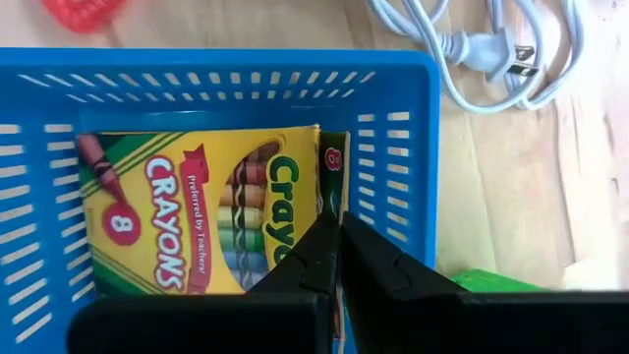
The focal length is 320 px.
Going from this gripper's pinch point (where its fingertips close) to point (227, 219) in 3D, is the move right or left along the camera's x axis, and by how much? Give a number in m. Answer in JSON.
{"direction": "left", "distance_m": 0.046}

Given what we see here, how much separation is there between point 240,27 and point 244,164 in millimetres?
67

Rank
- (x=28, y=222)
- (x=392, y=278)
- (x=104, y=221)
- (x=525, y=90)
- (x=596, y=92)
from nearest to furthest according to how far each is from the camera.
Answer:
(x=392, y=278) → (x=28, y=222) → (x=104, y=221) → (x=525, y=90) → (x=596, y=92)

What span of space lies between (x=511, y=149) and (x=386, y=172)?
0.098 meters

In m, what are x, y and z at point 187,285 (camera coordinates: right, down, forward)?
(-0.054, 0.047, 0.137)

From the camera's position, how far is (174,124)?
0.147 meters

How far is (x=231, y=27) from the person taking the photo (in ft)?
0.486

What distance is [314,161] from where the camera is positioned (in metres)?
0.126

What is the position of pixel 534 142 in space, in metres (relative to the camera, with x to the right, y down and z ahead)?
(0.131, -0.020, 0.189)

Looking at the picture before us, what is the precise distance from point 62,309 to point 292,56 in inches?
5.10

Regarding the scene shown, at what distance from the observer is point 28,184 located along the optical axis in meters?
0.112

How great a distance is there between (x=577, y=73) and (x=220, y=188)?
212 mm

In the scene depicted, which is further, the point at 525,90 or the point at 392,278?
the point at 525,90

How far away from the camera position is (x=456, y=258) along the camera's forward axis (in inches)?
7.49

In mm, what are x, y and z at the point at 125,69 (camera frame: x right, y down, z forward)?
(-57, -32, 96)

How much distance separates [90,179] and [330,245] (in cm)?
10.9

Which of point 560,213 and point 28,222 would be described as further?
point 560,213

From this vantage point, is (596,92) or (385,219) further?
(596,92)

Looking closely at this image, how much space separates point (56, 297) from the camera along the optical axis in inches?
4.79

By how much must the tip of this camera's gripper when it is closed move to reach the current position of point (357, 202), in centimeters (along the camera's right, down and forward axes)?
(1.1, -0.5, 5.3)

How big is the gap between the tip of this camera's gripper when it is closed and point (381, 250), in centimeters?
3.3

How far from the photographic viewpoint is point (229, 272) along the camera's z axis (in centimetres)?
13.6

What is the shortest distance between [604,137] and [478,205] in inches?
3.74

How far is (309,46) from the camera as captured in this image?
156 mm

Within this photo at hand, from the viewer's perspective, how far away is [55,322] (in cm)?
12.0

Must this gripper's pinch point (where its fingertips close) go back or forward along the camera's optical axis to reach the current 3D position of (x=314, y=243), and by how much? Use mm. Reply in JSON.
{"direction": "back", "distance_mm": 29}

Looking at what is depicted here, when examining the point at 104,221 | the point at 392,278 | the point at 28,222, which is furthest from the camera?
the point at 104,221
